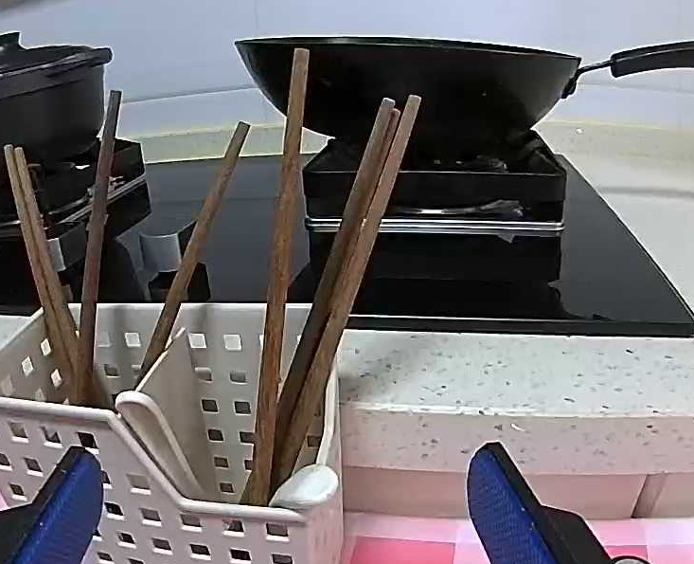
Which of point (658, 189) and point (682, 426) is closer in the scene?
point (682, 426)

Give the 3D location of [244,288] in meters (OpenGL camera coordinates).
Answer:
(-0.067, -0.004, -0.379)

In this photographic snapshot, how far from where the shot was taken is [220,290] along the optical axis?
14.84 inches

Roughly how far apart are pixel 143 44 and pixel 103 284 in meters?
0.564

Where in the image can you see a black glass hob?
(567,267)

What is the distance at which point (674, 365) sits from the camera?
27.6cm

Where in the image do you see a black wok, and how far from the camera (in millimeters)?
[415, 80], 378 millimeters

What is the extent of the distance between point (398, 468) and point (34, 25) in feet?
2.998

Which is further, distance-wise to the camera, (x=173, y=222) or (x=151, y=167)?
(x=151, y=167)

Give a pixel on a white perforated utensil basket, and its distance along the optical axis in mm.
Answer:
(186, 533), 203 mm

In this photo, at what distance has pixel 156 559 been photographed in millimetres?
215

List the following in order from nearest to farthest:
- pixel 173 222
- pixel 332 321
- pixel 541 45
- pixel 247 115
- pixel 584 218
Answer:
pixel 332 321 → pixel 584 218 → pixel 173 222 → pixel 541 45 → pixel 247 115

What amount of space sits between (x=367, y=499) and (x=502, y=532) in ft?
0.743

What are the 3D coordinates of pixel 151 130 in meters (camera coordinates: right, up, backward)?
(-0.302, 0.242, -0.863)

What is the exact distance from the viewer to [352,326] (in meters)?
0.337

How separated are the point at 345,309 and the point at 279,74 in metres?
0.263

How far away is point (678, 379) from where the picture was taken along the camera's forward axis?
26.4cm

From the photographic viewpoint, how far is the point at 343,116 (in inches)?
16.78

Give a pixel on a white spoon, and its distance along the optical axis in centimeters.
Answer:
(305, 486), 18.0 centimeters

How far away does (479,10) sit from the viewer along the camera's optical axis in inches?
28.36

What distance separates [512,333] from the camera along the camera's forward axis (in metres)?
0.320
